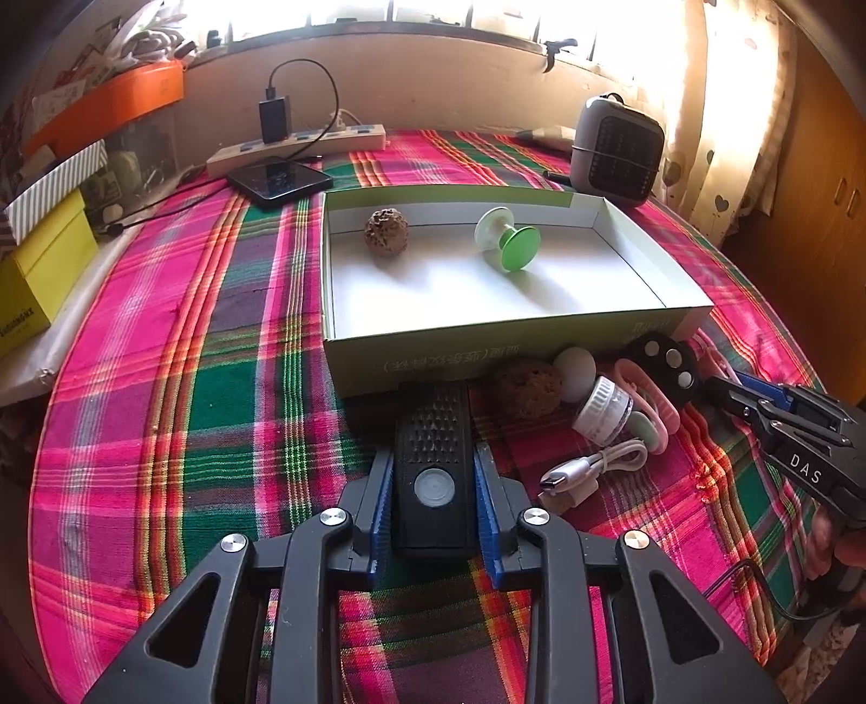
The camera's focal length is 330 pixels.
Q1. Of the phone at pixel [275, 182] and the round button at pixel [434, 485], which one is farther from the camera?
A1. The phone sits farther back.

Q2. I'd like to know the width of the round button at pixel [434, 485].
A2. It's about 1.3 centimeters across.

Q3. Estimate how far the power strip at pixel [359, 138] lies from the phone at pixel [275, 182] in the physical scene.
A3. Roughly 15.3 centimeters in a straight line.

